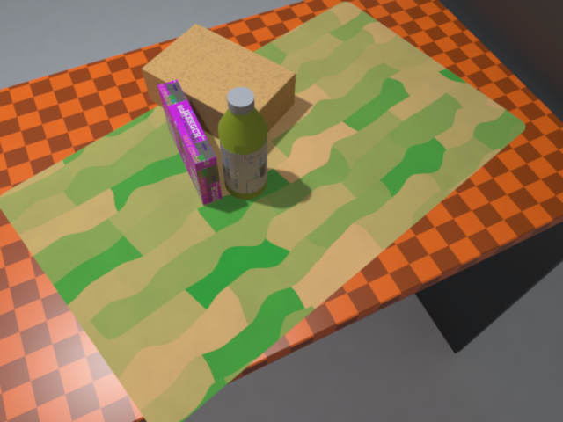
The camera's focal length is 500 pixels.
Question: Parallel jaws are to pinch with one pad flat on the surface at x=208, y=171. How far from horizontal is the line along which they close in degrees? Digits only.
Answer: 0

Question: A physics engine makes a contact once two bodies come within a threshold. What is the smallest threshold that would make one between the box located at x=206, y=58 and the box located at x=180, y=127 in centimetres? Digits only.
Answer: 0.6

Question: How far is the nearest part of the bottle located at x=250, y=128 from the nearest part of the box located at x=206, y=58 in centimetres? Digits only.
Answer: 1.6

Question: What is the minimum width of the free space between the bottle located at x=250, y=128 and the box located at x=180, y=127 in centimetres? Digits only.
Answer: 1.1

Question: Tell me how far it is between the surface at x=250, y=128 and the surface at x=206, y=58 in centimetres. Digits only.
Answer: 21.4

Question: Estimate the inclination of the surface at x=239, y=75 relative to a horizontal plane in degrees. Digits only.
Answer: 0

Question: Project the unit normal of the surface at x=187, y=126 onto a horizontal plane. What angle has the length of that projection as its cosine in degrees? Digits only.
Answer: 90

